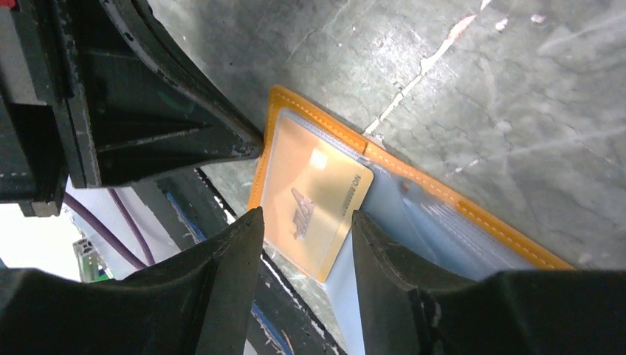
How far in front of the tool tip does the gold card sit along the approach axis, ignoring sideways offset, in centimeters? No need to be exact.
2 cm

